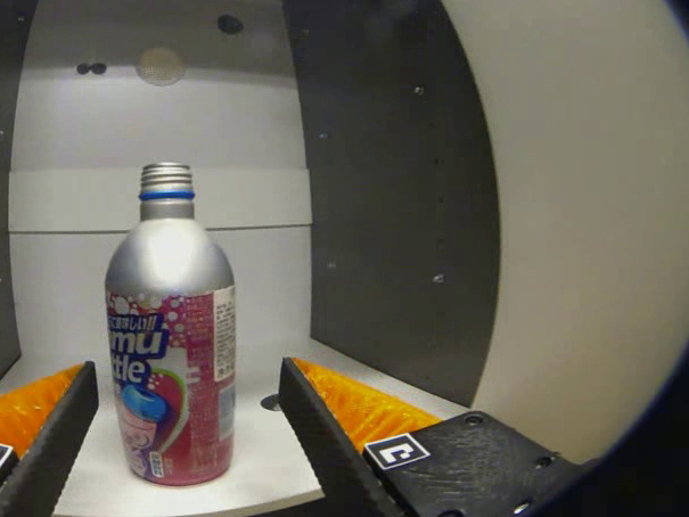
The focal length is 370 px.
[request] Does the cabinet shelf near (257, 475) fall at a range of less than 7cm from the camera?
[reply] No
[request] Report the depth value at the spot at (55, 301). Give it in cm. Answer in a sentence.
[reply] The range from the camera to the spot at (55, 301) is 28.9cm.
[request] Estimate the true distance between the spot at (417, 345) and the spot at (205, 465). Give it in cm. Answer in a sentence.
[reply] The 3D distance between the spot at (417, 345) and the spot at (205, 465) comes to 19.3cm.
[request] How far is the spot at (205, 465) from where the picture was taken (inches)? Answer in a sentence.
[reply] The spot at (205, 465) appears at a camera distance of 6.3in.
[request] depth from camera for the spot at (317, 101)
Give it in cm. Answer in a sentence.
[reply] The estimated depth of the spot at (317, 101) from the camera is 38.7cm.
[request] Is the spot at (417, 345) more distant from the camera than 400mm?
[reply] No
